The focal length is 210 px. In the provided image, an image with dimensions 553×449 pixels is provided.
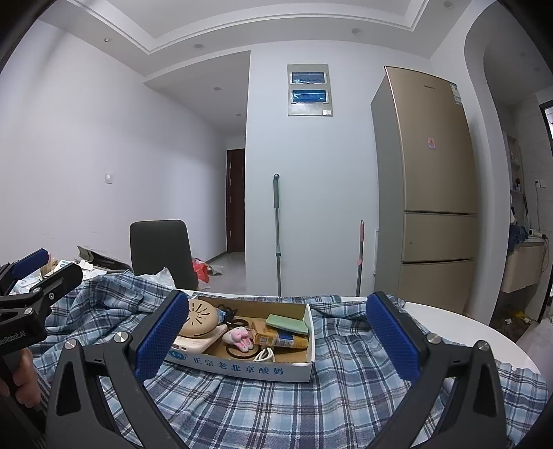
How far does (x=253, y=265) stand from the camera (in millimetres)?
1539

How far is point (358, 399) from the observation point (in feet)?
0.615

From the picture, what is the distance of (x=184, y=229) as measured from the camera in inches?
45.03

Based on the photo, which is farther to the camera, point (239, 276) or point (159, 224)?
point (239, 276)

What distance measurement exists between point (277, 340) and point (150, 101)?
8.803ft

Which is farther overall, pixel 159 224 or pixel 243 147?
pixel 243 147

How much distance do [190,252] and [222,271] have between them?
2.062 meters

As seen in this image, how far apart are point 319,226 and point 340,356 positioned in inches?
47.17

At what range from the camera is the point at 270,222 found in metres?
1.495

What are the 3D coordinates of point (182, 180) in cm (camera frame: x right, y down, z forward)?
(-131.8, -71.6, 274.4)

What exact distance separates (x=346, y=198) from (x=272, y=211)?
52.2 cm

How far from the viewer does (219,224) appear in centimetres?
409.3

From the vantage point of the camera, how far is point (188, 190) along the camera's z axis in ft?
9.578

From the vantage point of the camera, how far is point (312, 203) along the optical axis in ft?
4.709

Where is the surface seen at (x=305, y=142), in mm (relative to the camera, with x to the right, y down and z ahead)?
(213, -625, 1405)

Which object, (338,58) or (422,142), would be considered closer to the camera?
(422,142)

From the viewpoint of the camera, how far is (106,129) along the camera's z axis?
1310 millimetres
